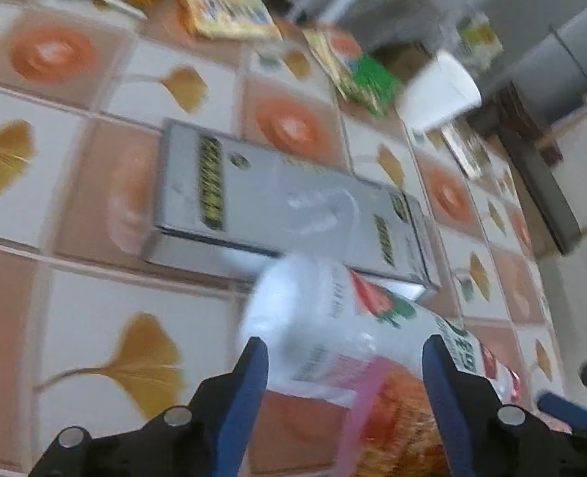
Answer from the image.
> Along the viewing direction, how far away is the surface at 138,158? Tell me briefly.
About 20.3 cm.
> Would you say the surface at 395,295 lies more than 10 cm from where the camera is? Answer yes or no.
Yes.
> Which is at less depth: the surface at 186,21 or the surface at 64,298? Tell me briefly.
Going with the surface at 64,298.
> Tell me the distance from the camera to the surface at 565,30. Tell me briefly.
That's 119.1 cm.
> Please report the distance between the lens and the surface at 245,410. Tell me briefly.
8.9 cm, roughly.
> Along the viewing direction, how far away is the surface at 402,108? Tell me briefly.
40.4 cm, roughly.
